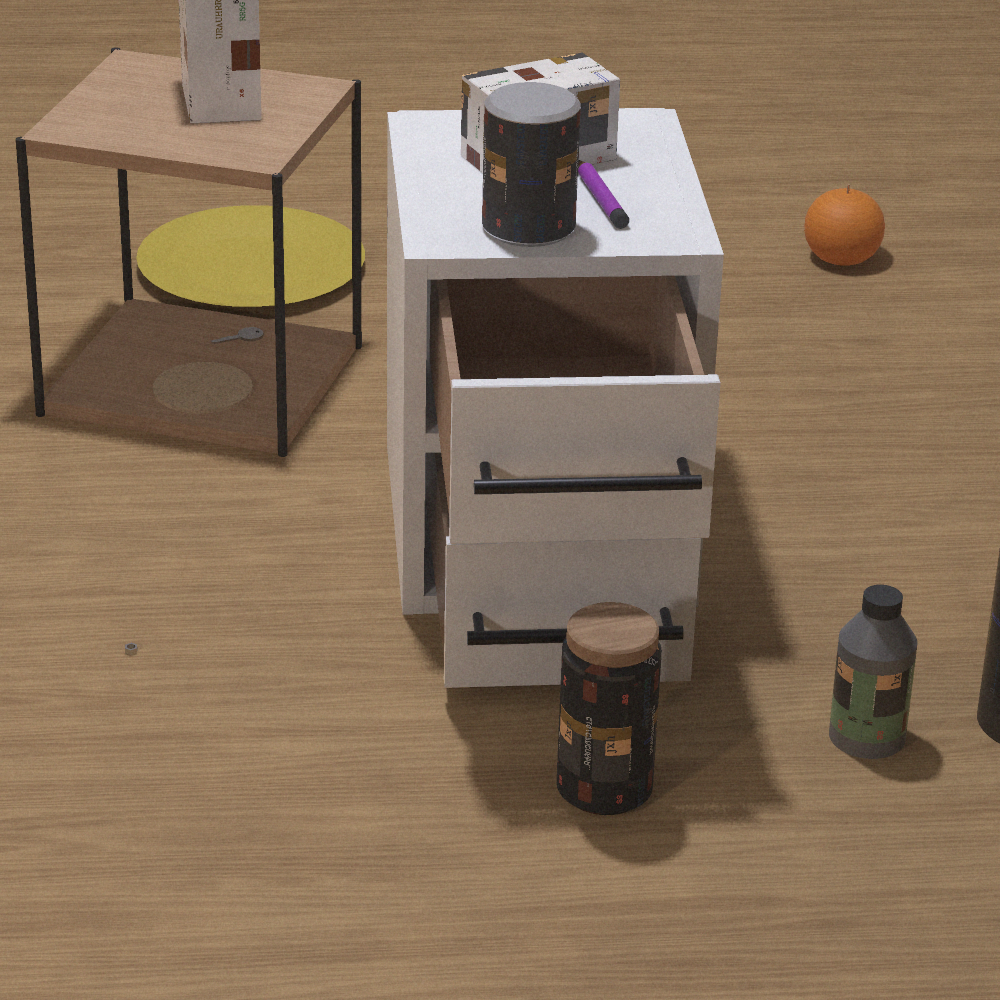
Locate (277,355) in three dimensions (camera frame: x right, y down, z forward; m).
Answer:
(-0.198, -0.129, 2.468)

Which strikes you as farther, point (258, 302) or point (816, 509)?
point (258, 302)

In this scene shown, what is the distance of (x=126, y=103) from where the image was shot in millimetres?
2504

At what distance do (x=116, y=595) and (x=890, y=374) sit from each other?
0.812m

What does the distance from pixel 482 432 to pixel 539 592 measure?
174mm

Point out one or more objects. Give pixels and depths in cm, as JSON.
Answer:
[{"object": "plate", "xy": [243, 256], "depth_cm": 285.8}, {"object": "key", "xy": [243, 335], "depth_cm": 268.1}]

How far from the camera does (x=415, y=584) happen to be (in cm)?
229.2

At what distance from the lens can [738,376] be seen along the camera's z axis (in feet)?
8.765

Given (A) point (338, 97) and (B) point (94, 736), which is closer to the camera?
(B) point (94, 736)

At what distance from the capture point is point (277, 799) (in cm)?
208.8

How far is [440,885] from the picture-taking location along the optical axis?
2006mm

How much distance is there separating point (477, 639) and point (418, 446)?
0.188 m

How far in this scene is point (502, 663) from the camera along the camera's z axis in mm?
2176

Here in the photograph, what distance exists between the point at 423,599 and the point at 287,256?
0.671 m

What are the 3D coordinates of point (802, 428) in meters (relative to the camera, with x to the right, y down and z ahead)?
(0.282, -0.067, 2.588)

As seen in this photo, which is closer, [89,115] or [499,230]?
[499,230]

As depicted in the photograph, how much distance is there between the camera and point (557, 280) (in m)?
2.288

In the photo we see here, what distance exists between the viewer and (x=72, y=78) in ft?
10.682
